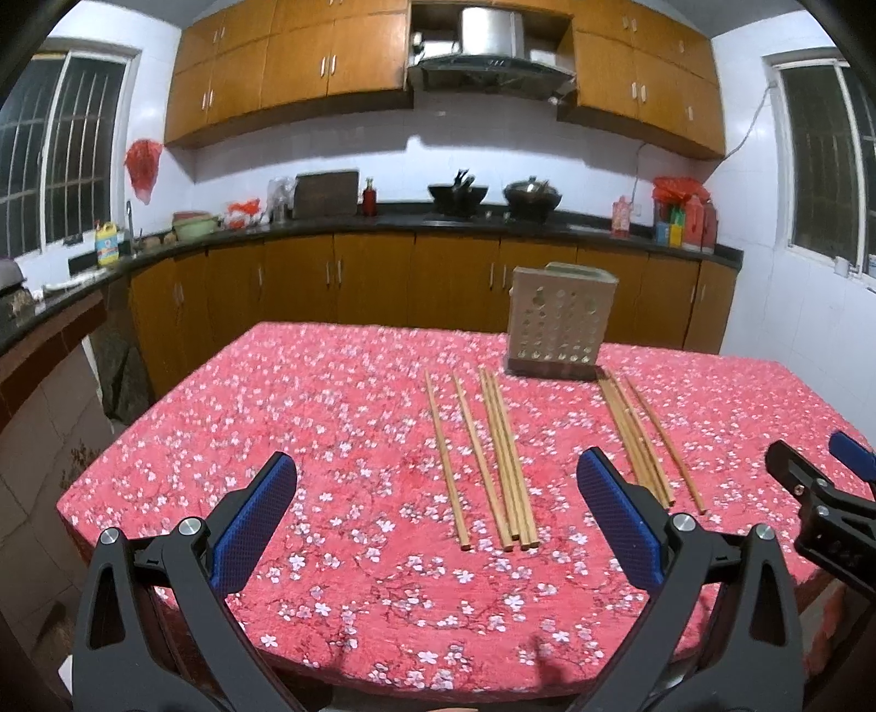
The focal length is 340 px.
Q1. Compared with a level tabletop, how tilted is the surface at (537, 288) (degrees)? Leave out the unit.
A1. 83

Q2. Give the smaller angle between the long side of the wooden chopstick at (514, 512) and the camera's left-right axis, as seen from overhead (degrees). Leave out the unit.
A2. 90

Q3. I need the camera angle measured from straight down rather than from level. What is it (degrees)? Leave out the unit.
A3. 64

